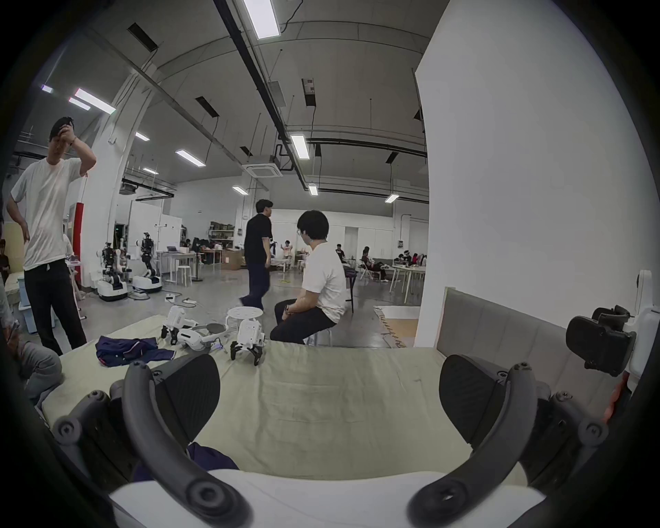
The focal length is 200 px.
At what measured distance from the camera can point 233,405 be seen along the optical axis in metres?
0.49

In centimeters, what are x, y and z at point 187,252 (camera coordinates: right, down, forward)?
(-374.3, -31.9, 422.2)

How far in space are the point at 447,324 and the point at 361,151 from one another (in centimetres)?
819.0

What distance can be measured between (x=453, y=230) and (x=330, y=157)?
822.4 cm

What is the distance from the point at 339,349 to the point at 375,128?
22.357 ft

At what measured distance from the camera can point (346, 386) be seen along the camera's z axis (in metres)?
0.69

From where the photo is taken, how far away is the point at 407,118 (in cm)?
463.9

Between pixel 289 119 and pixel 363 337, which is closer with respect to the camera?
pixel 363 337

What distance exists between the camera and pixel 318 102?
4410 millimetres

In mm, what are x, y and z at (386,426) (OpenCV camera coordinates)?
(183, 522, 472)

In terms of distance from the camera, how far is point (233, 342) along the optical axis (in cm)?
82.9

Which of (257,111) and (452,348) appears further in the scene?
(257,111)

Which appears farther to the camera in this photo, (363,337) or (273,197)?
(273,197)

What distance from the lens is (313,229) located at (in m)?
1.37

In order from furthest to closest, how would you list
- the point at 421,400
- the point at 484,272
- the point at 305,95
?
1. the point at 305,95
2. the point at 484,272
3. the point at 421,400

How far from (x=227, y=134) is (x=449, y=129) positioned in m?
7.83

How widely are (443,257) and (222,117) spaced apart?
7.42 m

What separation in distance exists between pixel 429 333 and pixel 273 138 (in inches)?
311.28

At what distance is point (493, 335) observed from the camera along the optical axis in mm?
582

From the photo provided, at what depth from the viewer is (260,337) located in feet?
3.15

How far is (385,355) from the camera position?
37.65 inches

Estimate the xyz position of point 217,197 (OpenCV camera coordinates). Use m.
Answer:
(-5.494, -3.284, 8.172)

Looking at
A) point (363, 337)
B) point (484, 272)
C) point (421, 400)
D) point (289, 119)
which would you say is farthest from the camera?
point (289, 119)
